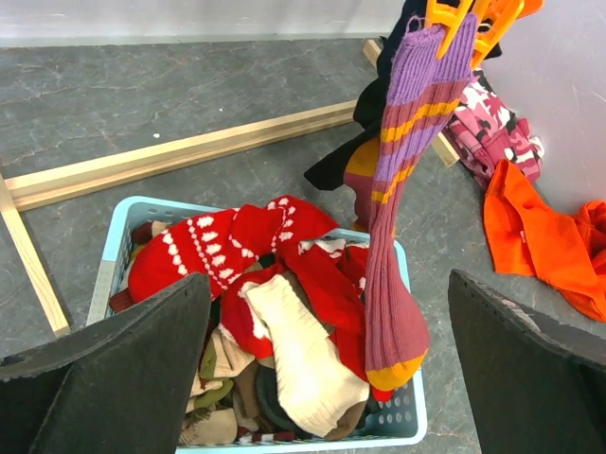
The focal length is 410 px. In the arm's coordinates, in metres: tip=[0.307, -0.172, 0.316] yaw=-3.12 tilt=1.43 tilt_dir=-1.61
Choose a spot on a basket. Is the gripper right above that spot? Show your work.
Basket: pixel (395, 427)
Going straight down, the gripper lands at: (215, 392)
Offset right in the image ≈ 0.177 m
Offset up in the image ≈ -0.024 m
Image right, in the arm's axes = (cos(yaw), sin(yaw)) = (cos(-3.12), sin(-3.12)) = (-1.000, -0.022)
Image up, in the arm's axes = (-sin(yaw), cos(yaw)) = (0.022, -1.000)
Move = offset right * image right + offset up * image up = 0.177 * (-1.000, -0.022) + (-0.024) * (0.022, -1.000) = (-0.178, 0.020) m
Goal = tip + move = (0.307, -0.172) + (-0.178, 0.020) = (0.129, -0.152) m
Length of the move = sqrt((-0.178)^2 + 0.020^2) = 0.179 m
Lined up (within 0.02 m)? 0.179 >= 0.02, so no
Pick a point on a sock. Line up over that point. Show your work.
Sock: pixel (213, 245)
Going straight down, the gripper lands at: (215, 392)
Offset right in the image ≈ -0.024 m
Offset up in the image ≈ 0.119 m
Image right, in the arm's axes = (cos(yaw), sin(yaw)) = (cos(-3.12), sin(-3.12)) = (-1.000, -0.022)
Image up, in the arm's axes = (-sin(yaw), cos(yaw)) = (0.022, -1.000)
Move = offset right * image right + offset up * image up = -0.024 * (-1.000, -0.022) + 0.119 * (0.022, -1.000) = (0.027, -0.118) m
Goal = tip + move = (0.307, -0.172) + (0.027, -0.118) = (0.334, -0.290) m
Length of the move = sqrt(0.027^2 + (-0.118)^2) = 0.121 m
Lined up to begin with (within 0.02 m)? 0.121 >= 0.02, so no
